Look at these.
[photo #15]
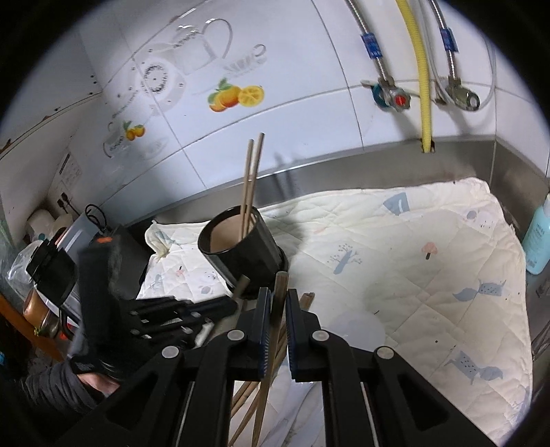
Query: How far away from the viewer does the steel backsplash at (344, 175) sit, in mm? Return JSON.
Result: {"value_mm": 343}
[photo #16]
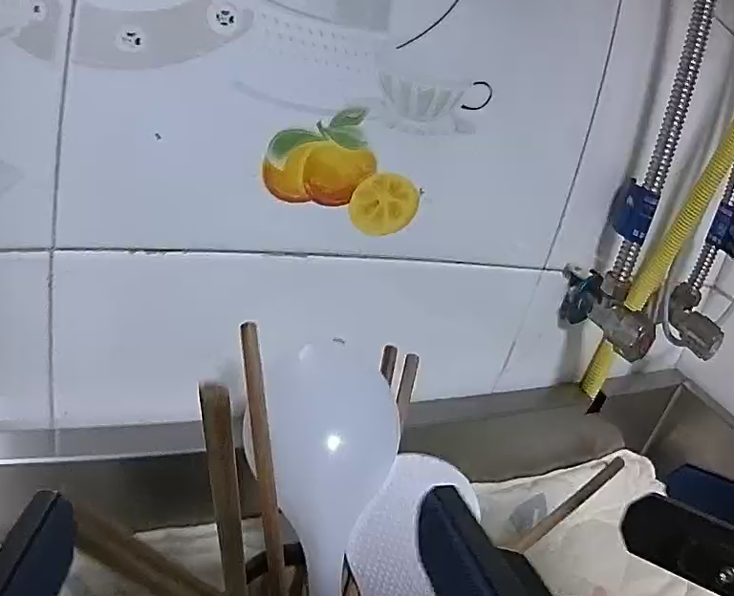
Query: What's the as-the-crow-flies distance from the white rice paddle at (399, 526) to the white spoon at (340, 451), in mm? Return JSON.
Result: {"value_mm": 46}
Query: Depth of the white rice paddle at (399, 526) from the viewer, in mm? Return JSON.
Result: {"value_mm": 259}
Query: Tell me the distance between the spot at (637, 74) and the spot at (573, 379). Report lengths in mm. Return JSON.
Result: {"value_mm": 275}
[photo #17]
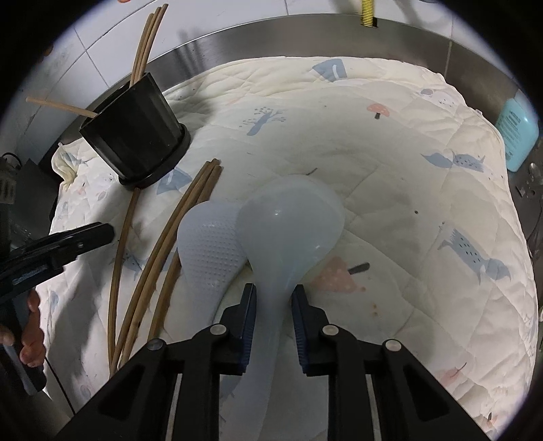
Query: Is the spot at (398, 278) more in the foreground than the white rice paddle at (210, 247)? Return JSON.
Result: {"value": true}
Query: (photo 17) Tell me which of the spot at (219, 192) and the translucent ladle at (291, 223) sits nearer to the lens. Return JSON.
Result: {"value": "translucent ladle at (291, 223)"}
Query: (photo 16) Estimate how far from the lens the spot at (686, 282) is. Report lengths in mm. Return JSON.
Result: {"value_mm": 498}
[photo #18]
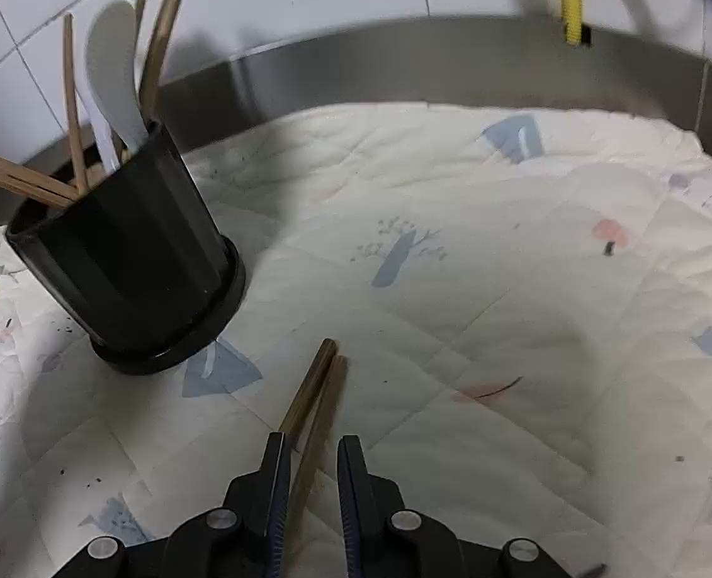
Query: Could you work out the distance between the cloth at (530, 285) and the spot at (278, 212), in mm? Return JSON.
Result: {"value_mm": 177}
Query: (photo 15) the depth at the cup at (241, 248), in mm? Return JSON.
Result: {"value_mm": 265}
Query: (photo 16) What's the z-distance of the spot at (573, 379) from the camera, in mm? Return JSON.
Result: {"value_mm": 524}
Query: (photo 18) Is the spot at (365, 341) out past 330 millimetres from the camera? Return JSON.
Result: {"value": false}
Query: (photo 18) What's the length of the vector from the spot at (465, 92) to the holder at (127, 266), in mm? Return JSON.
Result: {"value_mm": 265}
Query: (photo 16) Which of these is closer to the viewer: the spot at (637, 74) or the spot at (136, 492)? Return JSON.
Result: {"value": "spot at (136, 492)"}
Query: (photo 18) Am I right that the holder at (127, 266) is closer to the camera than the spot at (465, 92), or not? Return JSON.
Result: {"value": true}
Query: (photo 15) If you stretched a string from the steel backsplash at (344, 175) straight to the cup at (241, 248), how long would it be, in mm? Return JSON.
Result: {"value_mm": 217}
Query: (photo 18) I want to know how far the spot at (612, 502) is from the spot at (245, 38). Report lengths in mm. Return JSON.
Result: {"value_mm": 357}
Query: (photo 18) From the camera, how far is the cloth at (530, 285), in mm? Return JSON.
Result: {"value_mm": 190}
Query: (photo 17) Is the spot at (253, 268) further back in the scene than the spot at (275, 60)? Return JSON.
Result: {"value": false}
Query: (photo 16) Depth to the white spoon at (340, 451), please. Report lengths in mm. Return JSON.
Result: {"value_mm": 272}
